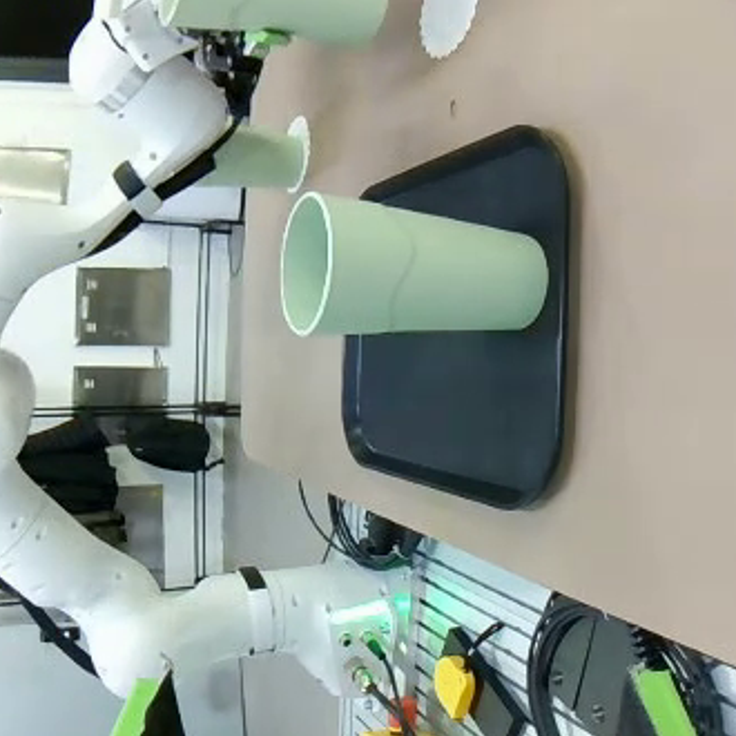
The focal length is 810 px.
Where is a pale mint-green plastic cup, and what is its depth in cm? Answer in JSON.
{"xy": [369, 268], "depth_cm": 44.8}
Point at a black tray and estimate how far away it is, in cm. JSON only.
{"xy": [449, 411], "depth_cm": 63.8}
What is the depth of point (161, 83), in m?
0.68
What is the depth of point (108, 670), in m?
0.91
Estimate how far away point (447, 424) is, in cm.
64.3
